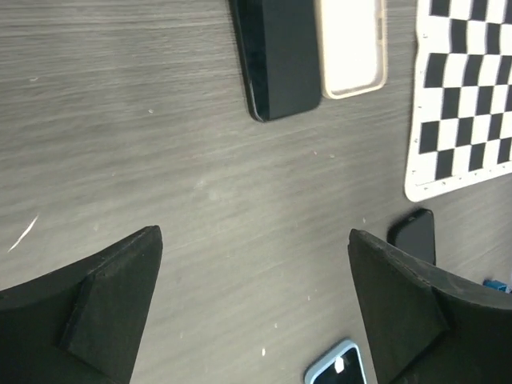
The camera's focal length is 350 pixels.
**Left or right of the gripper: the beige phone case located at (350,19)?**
right

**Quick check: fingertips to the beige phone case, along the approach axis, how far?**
about 23.5 centimetres

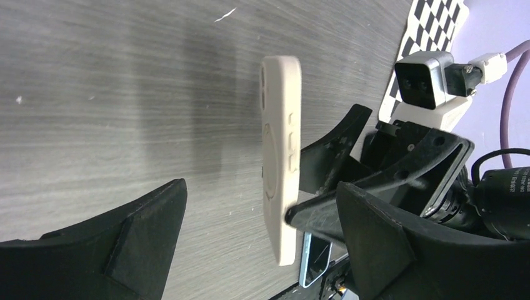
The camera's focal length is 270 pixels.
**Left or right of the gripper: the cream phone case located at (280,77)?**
right

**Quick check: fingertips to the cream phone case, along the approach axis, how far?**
about 4.8 centimetres

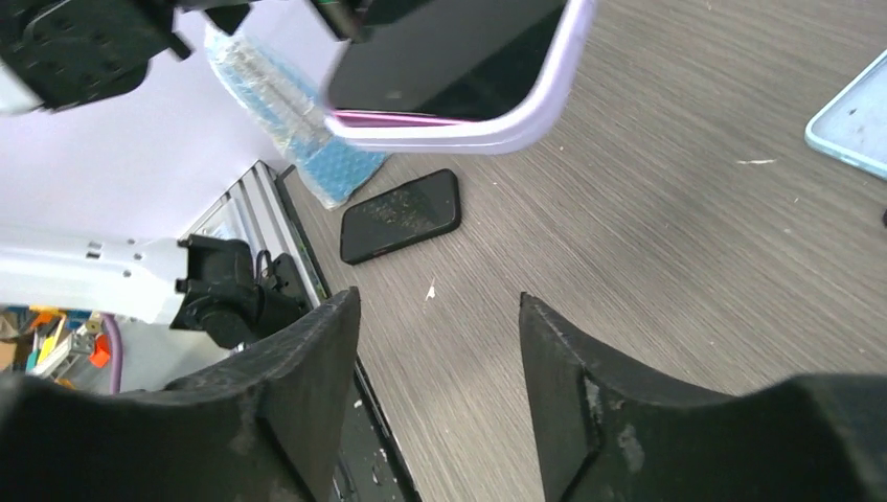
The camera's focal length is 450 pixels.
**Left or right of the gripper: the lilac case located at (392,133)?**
left

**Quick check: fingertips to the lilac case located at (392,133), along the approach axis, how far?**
about 2.2 centimetres

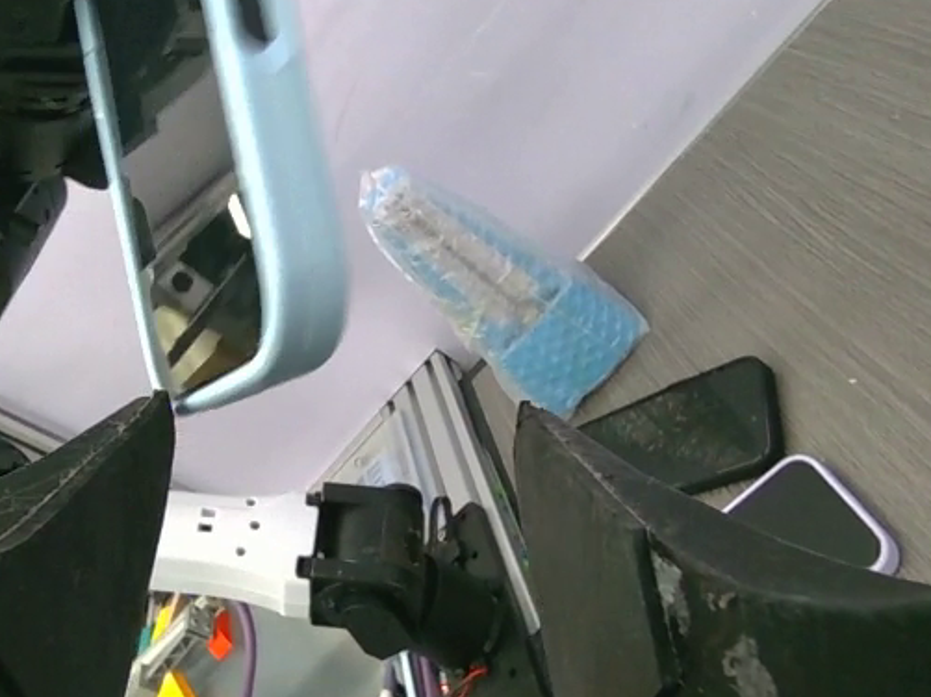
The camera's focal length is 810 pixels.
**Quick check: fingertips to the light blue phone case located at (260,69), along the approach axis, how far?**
about 1.4 centimetres

